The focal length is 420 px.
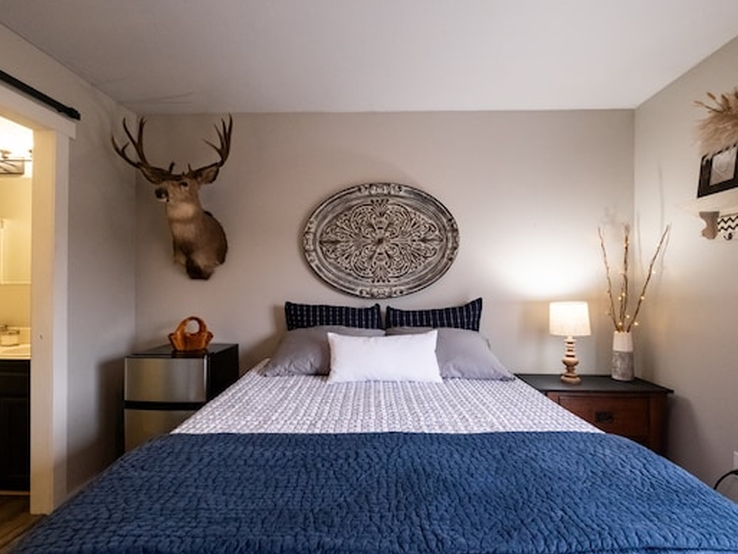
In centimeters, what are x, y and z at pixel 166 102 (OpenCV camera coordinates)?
(-138, -118, 290)

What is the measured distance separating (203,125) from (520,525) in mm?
3131

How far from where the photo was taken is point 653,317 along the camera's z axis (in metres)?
2.71

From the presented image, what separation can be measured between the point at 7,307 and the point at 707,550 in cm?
393

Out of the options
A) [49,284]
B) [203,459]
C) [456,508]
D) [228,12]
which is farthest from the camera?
[49,284]

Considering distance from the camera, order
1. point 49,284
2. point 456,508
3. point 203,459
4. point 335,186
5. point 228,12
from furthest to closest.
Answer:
1. point 335,186
2. point 49,284
3. point 228,12
4. point 203,459
5. point 456,508

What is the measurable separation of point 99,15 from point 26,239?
185 centimetres

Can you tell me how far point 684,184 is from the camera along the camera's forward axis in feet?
7.98

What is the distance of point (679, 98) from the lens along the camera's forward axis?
2480 mm

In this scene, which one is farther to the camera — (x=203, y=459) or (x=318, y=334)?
(x=318, y=334)

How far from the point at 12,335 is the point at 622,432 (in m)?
3.98

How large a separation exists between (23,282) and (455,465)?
3.27m

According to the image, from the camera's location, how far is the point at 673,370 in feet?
8.24

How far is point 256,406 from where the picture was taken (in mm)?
1878

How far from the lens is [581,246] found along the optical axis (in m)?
2.93

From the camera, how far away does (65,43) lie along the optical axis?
7.27 ft

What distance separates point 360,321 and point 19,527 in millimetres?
2156

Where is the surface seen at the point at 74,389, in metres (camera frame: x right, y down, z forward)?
(-1.73, 0.66, 2.49)

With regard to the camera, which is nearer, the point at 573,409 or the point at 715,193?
the point at 715,193

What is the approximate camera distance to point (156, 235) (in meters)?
3.10

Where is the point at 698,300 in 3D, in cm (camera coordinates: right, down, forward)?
(184, 13, 231)

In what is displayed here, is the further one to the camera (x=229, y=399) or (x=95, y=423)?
(x=95, y=423)

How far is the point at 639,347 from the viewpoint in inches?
113
